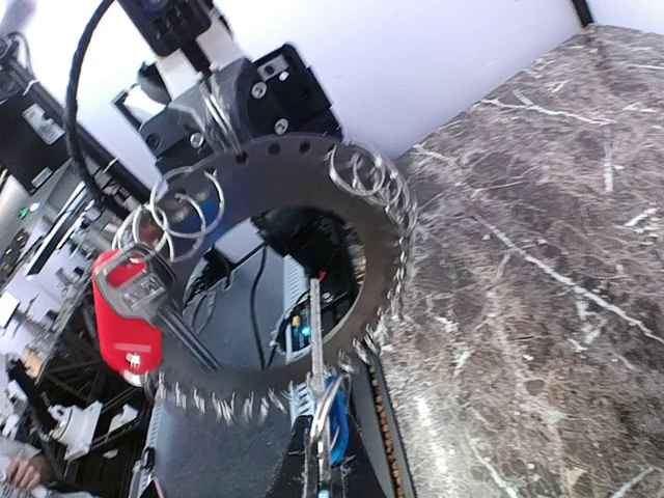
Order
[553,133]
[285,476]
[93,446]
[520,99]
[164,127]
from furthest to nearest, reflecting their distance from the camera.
[93,446], [520,99], [553,133], [164,127], [285,476]

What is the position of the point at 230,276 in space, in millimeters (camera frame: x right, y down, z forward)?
(-204, 59, 778)

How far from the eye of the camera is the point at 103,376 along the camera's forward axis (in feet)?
9.348

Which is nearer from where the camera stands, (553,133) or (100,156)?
(553,133)

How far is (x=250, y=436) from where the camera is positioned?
0.411m

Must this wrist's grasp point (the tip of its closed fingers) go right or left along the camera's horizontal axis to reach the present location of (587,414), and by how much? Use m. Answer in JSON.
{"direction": "right", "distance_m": 0.202}

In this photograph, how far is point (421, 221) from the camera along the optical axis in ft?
1.587

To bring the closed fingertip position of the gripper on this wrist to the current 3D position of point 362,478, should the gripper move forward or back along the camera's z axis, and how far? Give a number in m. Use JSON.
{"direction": "back", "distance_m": 0.032}

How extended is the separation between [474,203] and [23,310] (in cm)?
345.6

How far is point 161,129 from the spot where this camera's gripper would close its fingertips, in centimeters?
15.9

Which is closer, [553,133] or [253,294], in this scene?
[553,133]

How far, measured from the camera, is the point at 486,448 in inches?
9.39

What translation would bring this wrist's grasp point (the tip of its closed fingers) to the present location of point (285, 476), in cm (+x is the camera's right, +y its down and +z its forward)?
(-0.8, -0.5, -3.1)

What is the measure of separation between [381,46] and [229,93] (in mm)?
564

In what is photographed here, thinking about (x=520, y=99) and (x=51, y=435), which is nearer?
(x=520, y=99)

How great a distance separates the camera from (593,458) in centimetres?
17.4

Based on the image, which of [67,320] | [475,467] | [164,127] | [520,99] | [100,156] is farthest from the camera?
[67,320]

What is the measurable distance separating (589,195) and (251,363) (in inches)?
20.00

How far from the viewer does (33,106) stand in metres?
0.598

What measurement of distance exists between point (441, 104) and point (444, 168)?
0.681 feet

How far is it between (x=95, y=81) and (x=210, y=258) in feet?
1.527

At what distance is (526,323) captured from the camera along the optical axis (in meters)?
0.287

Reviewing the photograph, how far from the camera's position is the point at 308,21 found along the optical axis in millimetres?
540

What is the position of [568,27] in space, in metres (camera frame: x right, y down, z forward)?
(0.556, -0.503, 0.560)

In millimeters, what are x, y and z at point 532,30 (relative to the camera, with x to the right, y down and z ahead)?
(450, -468, 567)

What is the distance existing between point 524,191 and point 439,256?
0.137m

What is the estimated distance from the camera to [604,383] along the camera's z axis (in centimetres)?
20.3
